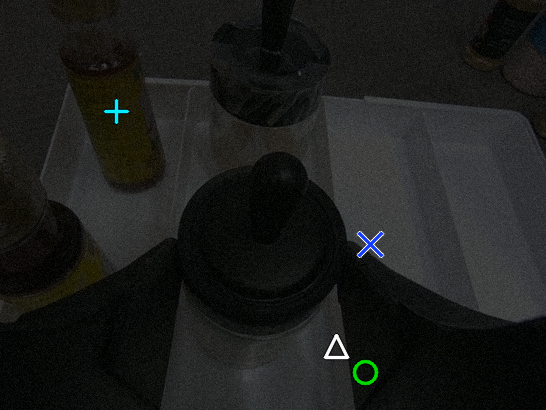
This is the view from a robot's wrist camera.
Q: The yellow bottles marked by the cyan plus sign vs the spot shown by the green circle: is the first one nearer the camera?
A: no
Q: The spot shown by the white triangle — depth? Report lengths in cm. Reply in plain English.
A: Approximately 22.0 centimeters.
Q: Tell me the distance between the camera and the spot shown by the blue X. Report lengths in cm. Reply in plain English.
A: Looks like 26.0 centimeters.
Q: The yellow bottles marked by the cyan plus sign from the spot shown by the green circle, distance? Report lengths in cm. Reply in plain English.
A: Somewhere around 17.3 centimeters.
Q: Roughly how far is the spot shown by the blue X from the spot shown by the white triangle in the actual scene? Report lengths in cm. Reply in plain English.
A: I get 7.6 centimeters.
